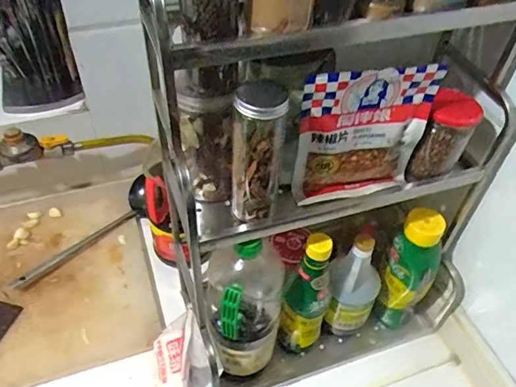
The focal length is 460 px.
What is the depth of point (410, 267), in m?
0.721
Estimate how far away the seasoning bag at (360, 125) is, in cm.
52.8
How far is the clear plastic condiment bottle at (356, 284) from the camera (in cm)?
73.3
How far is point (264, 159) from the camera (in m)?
0.471
